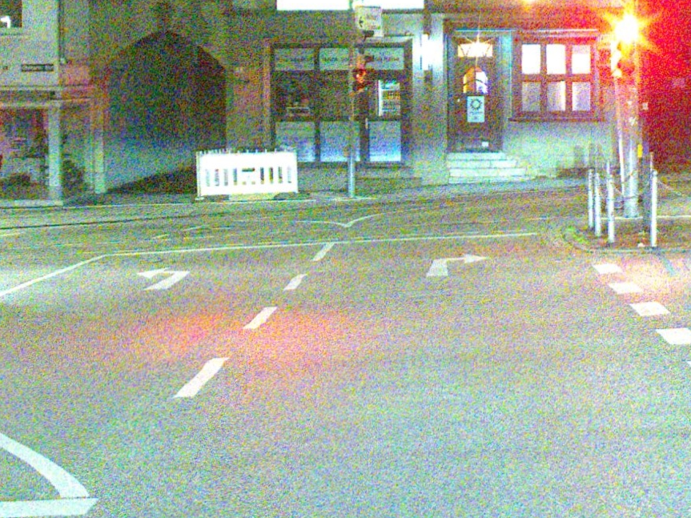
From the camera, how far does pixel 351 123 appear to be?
209 ft

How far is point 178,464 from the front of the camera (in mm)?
13103

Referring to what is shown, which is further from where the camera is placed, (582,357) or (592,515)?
(582,357)

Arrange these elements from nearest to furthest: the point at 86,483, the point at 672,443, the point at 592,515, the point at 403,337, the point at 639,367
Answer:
the point at 592,515 → the point at 86,483 → the point at 672,443 → the point at 639,367 → the point at 403,337

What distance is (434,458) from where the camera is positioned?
13172 mm

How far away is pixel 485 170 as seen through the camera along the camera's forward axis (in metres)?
63.6

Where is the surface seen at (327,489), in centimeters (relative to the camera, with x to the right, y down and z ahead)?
(-8, 100, 1197)

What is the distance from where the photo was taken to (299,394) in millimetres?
16709

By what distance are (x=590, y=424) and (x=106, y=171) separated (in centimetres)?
5047

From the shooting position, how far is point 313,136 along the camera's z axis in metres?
63.9

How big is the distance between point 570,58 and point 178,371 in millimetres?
46250

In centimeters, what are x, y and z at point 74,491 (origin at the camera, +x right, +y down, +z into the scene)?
(-119, 102, 1215)

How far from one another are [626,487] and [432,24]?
169 ft

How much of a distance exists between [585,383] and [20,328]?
27.7 ft

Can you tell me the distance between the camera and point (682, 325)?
21.6m

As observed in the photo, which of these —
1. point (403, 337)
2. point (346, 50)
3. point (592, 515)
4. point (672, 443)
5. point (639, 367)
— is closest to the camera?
point (592, 515)

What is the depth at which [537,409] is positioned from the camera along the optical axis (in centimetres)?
1525

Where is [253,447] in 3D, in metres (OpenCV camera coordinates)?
(-0.45, 0.93, 13.61)

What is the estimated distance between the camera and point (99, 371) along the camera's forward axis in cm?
1883

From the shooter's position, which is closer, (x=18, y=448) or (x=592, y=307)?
(x=18, y=448)

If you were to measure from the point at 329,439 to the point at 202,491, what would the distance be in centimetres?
216

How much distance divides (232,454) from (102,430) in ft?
5.18
